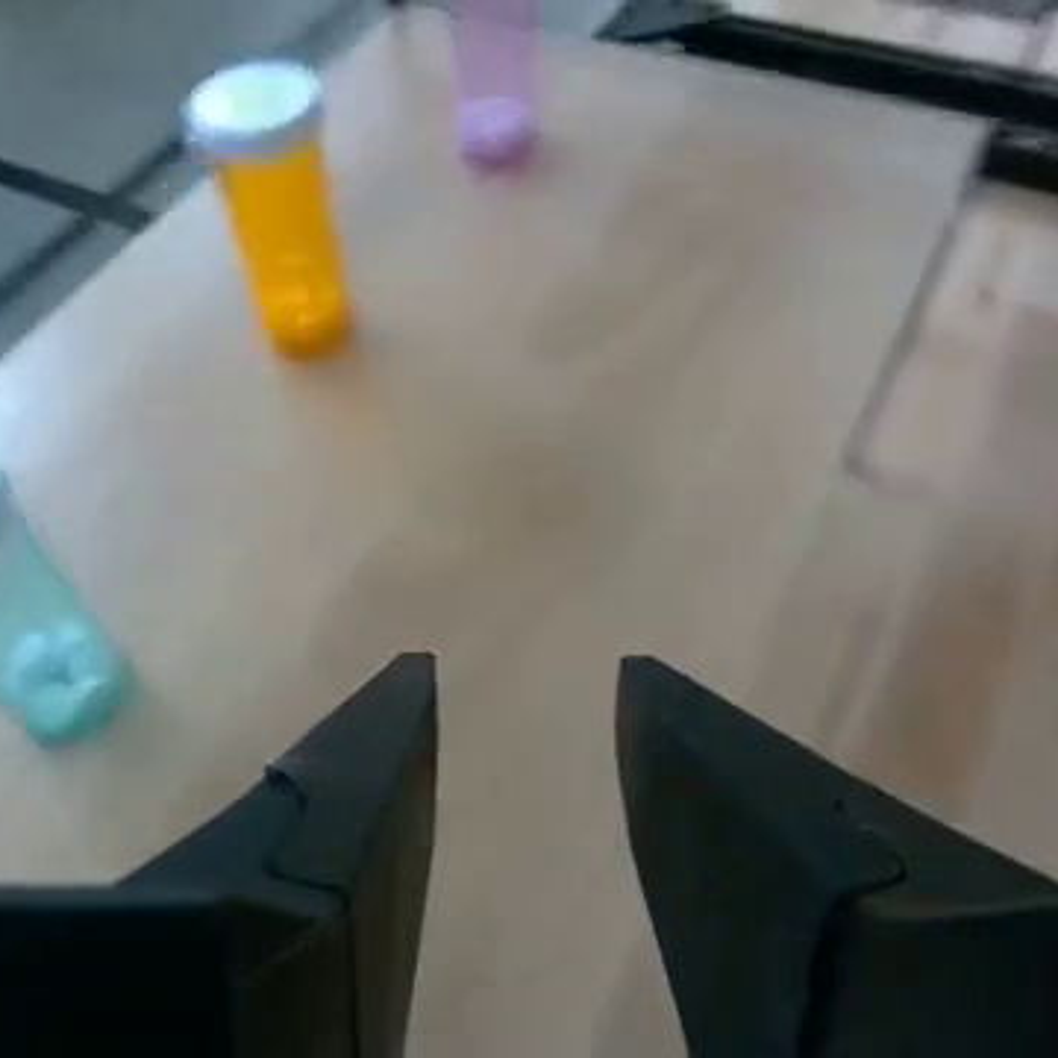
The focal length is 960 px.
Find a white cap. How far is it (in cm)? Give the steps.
Location: (251, 113)
Endpoints: (183, 113), (318, 105)
Size in pixels = √((318 - 183)² + (113 - 105)²) = 135 px
Physical size ≈ 2.7 cm
Distance = focal length × physical size / size in pixels = 960 × 2.7 / 135 = 19.2 cm
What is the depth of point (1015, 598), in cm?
34.5
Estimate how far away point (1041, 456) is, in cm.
38.1
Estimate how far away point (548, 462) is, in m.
0.208
